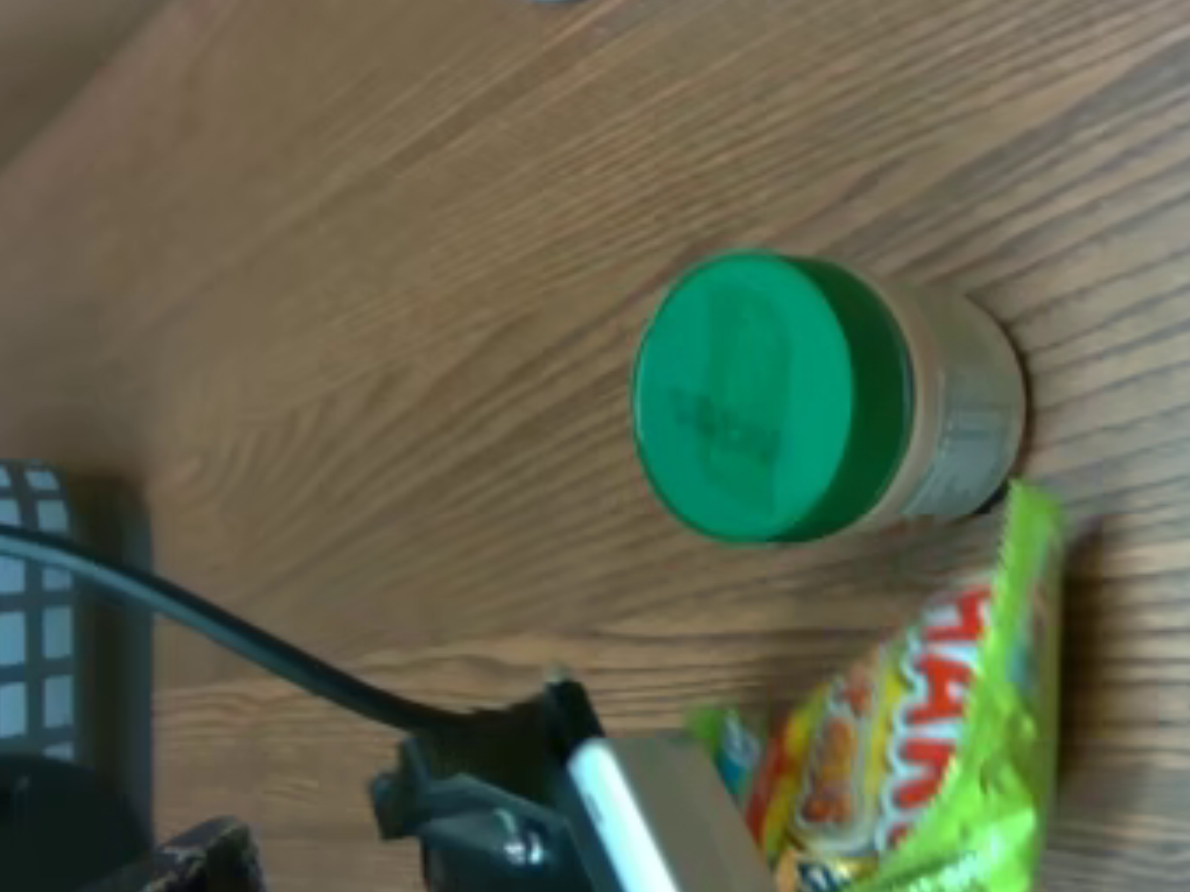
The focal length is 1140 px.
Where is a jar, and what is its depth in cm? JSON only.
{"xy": [824, 372], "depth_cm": 23.9}
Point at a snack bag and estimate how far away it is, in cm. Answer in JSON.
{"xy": [894, 781], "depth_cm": 26.3}
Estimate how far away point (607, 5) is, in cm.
40.3
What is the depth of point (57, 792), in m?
0.18
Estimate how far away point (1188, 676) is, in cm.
27.4
